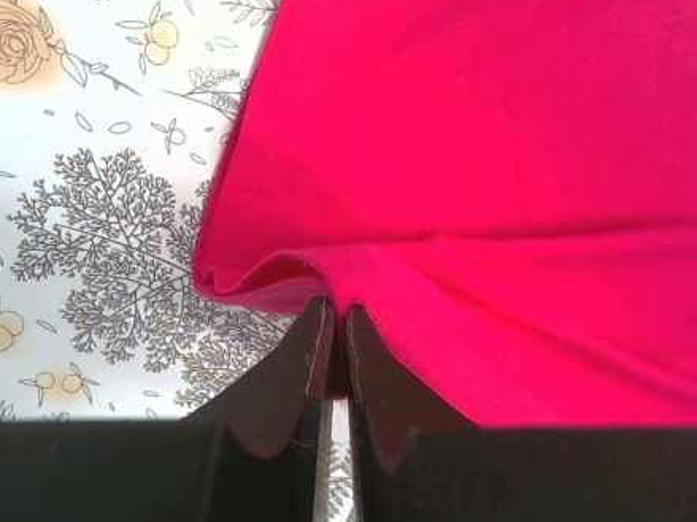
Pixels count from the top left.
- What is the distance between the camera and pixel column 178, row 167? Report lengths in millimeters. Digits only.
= 228
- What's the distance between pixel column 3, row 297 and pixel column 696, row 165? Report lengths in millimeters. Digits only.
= 340
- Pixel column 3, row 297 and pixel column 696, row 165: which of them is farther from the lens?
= pixel column 696, row 165
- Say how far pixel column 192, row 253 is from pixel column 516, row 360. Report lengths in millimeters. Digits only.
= 171
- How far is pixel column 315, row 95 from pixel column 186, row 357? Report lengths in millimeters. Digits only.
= 114
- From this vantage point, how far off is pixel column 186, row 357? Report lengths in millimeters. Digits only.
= 239
